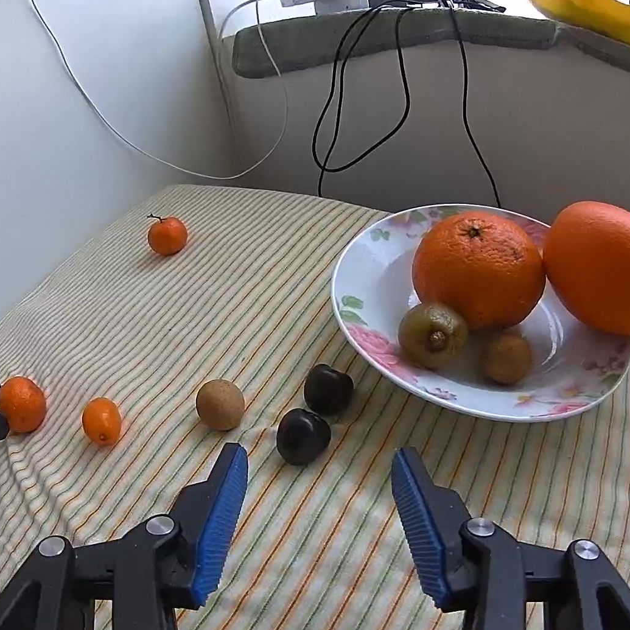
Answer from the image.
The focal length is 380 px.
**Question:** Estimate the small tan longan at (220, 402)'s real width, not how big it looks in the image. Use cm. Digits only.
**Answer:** 2.6

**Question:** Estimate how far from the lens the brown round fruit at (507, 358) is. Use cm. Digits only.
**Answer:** 16.4

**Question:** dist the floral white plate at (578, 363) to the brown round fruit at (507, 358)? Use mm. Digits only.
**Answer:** 46

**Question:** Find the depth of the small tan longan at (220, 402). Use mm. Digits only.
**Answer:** 180

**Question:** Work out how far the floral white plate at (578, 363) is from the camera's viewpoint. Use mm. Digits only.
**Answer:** 162

